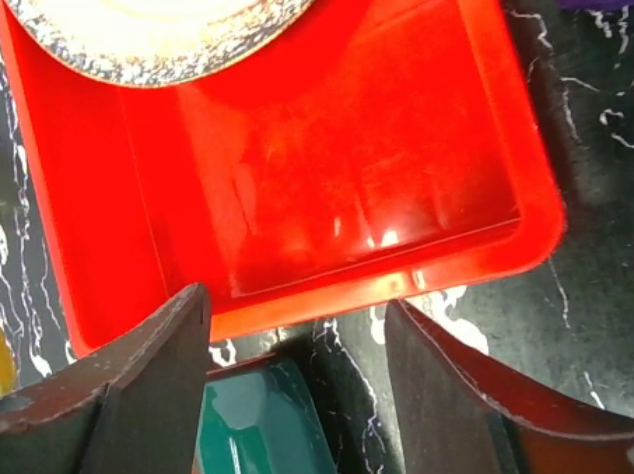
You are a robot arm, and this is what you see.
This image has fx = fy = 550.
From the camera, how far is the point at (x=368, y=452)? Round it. 0.33m
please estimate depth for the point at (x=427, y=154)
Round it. 0.29m
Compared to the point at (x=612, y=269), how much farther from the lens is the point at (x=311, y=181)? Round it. 0.07m
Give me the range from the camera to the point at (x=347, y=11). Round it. 0.31m
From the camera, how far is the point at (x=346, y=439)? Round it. 0.34m
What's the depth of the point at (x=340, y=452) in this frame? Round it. 0.34m
